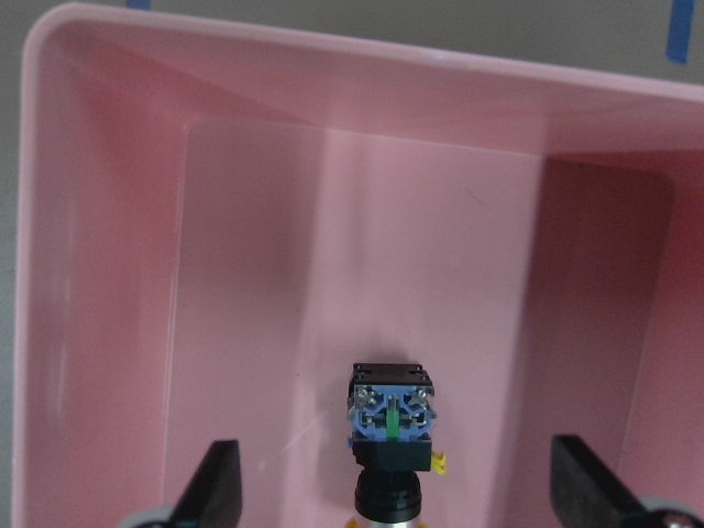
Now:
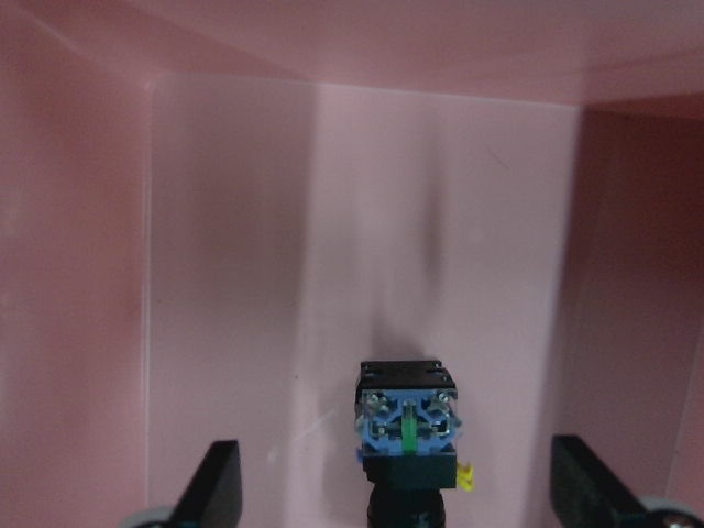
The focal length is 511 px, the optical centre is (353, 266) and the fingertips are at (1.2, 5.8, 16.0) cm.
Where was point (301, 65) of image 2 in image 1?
[313, 115]
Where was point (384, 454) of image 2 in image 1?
[371, 439]
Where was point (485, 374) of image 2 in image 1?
[459, 376]
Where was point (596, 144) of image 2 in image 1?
[557, 187]
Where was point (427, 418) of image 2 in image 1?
[408, 410]
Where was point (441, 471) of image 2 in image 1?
[418, 455]
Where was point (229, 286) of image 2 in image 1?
[243, 297]
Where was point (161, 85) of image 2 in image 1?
[196, 126]
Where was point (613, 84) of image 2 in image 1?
[568, 141]
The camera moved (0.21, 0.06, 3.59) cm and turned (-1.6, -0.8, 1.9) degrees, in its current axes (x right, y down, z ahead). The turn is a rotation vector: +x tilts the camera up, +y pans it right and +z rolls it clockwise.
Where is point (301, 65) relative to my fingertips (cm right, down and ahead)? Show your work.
Match in image 1: (313, 115)
Lens distortion: small
Without the rotation = (313, 115) rotated by (1.6, 0.8, -1.9) degrees = (315, 101)
Shift in y = 101 - 65 = 36 px
Pixels from centre = 101 - 266 = -165 px
Depth = (focal length × move down - pixels from centre × move ahead) / shift = (511 × 0.06 - (-165) × 3.59) / 36 = (30.66 - (-592.35)) / 36 = 623.01 / 36 = 17.3 cm
Right of the camera = (x - centre x) × depth / focal length = (301 - 353) × 17.3 / 511 = -1.8 cm
Down from the camera = (y - centre y) × depth / focal length = (65 - 266) × 17.3 / 511 = -6.8 cm
Offset = (right, down, depth) - fingertips = (-1.8, -6.8, 17.3) - (1.2, 5.8, 16.0) = (-3.0, -12.6, 1.3) cm
Would closing now pinch that exact spot? no
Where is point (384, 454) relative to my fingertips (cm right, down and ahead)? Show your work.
Match in image 1: (371, 439)
Lens distortion: small
Without the rotation = (371, 439) rotated by (1.6, 0.8, -1.9) degrees = (383, 423)
Shift in y = 423 - 454 = -31 px
Pixels from centre = 423 - 266 = 157 px
Depth = (focal length × move down - pixels from centre × move ahead) / shift = (511 × 0.06 - 157 × 3.59) / (-31) = (30.66 - 563.63) / (-31) = -532.97 / (-31) = 17.2 cm
Right of the camera = (x - centre x) × depth / focal length = (384 - 353) × 17.2 / 511 = 1.0 cm
Down from the camera = (y - centre y) × depth / focal length = (454 - 266) × 17.2 / 511 = 6.3 cm
Offset = (right, down, depth) - fingertips = (1.0, 6.3, 17.2) - (1.2, 5.8, 16.0) = (-0.2, 0.5, 1.2) cm
Would closing now pinch that exact spot? maybe
